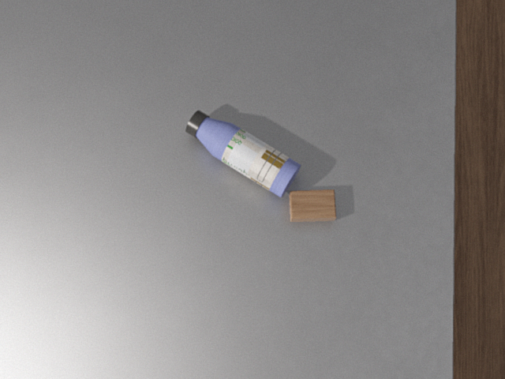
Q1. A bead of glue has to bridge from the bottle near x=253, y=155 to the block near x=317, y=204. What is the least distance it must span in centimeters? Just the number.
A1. 0.5

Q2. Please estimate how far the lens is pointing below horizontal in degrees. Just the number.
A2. 76

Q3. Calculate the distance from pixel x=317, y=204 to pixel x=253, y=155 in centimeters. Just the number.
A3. 9.0

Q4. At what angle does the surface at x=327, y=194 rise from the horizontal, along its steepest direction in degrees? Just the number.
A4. 1

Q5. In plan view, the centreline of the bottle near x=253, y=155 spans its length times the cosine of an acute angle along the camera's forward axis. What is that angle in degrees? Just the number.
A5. 57

